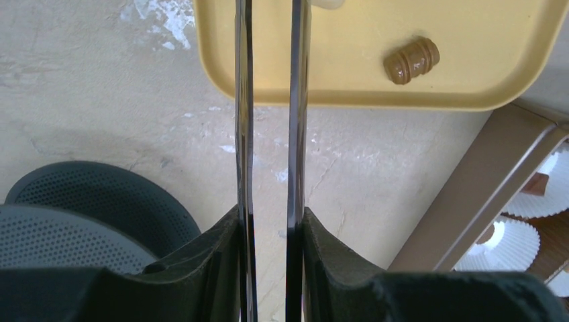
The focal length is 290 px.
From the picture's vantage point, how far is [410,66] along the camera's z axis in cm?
18.2

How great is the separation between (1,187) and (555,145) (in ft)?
1.463

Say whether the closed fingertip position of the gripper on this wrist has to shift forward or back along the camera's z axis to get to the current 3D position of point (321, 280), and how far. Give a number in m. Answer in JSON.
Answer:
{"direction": "back", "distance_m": 0.084}

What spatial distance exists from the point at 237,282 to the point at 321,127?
0.154 m

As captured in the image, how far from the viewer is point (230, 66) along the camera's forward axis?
0.199m

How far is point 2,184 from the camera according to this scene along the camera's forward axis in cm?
26.7

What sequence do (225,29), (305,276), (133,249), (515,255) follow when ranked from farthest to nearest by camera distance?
(515,255), (133,249), (225,29), (305,276)

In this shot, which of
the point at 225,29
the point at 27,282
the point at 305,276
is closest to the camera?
the point at 27,282

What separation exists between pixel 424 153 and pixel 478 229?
0.233 feet

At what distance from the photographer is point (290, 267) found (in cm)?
10.2

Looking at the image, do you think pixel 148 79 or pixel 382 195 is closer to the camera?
pixel 148 79

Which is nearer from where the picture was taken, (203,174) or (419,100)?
(419,100)

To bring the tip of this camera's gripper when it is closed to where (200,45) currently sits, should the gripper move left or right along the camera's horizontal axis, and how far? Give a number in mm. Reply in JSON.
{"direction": "left", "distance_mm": 48}

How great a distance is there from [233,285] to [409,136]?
0.193m

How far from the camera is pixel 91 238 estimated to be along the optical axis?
0.208 meters

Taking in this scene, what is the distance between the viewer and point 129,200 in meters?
0.271

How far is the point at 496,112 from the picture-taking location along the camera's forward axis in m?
0.226

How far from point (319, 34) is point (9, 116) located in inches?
10.20

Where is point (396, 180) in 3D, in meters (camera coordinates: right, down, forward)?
(0.098, 0.016, 0.261)

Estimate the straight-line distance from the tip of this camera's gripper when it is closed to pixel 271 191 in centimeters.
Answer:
11.9

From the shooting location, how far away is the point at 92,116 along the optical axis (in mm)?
235

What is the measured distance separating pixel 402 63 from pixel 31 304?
19.8 cm

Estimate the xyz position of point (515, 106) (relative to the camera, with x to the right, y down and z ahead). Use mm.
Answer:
(170, -41, 214)

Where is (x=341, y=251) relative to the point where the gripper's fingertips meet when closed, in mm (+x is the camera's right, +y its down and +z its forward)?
(23, 2, -62)

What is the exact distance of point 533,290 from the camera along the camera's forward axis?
32 millimetres

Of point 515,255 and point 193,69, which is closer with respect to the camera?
point 193,69

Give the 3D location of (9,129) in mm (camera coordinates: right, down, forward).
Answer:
(-236, -28, 242)
